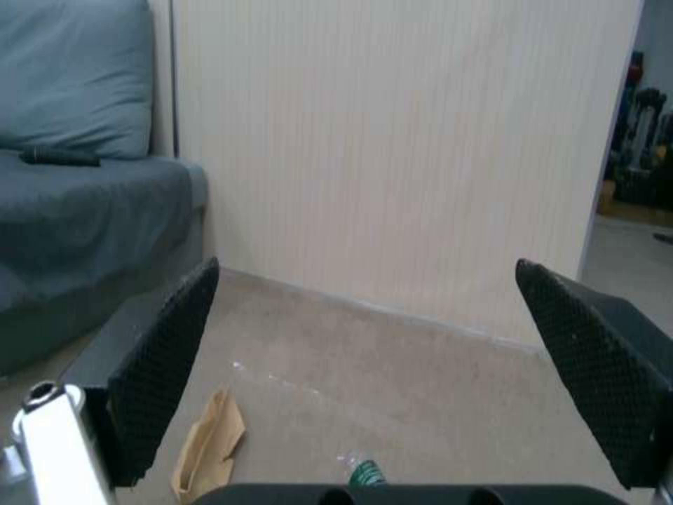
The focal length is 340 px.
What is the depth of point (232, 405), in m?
0.675
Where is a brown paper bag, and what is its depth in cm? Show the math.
Position in the image: (207, 449)
Edge pixels: (185, 440), (233, 456)
Size in pixels = sqrt((233 - 185)^2 + (456 - 440)^2) = 51 px
Physical size: about 8.4 cm
Depth = focal length * physical size / size in pixels = 340 * 8.4 / 51 = 56.0 cm
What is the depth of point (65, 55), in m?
1.037
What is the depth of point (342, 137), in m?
1.044
